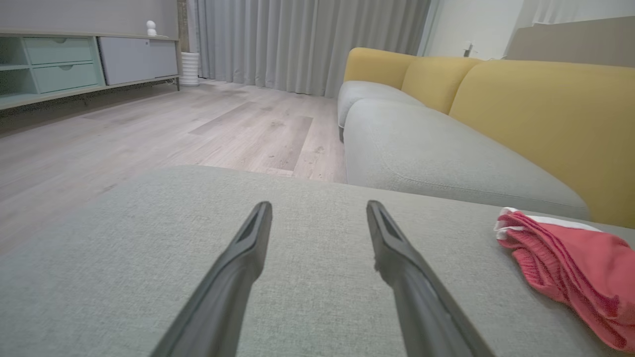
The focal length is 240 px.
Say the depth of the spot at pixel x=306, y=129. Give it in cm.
190.5 cm
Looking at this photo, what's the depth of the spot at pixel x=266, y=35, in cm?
315.4 cm
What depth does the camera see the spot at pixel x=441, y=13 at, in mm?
2539 mm
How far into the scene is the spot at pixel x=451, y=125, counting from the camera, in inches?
39.7 in
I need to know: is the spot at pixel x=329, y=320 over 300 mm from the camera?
No
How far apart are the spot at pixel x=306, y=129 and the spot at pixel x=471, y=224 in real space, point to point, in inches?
66.5 in
